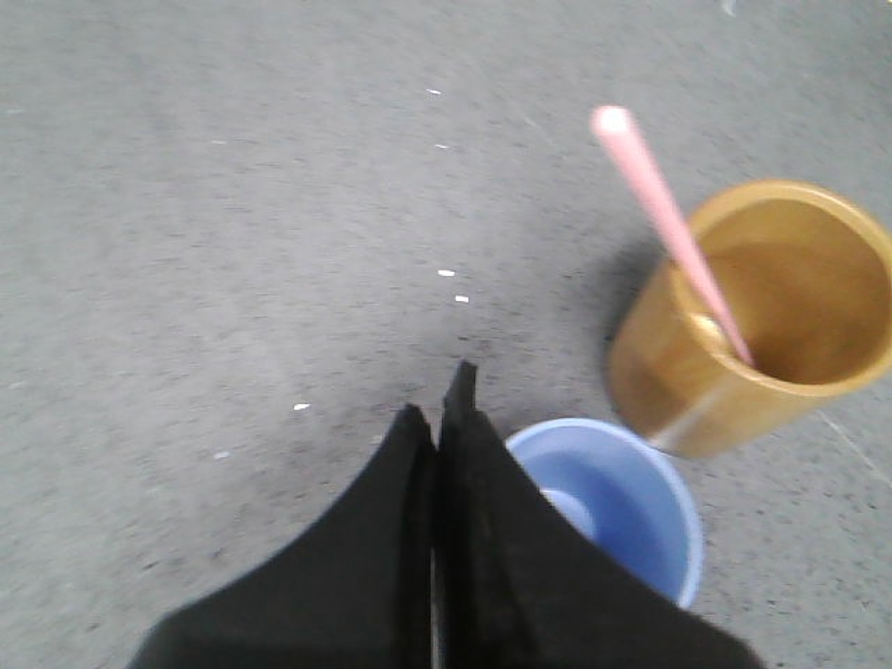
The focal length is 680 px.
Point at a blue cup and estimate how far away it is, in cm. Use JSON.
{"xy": [615, 487], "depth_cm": 27.1}
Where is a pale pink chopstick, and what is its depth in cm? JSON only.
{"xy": [615, 126], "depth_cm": 16.4}
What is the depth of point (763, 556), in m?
0.328
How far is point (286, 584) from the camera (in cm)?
6.6
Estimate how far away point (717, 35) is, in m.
0.437
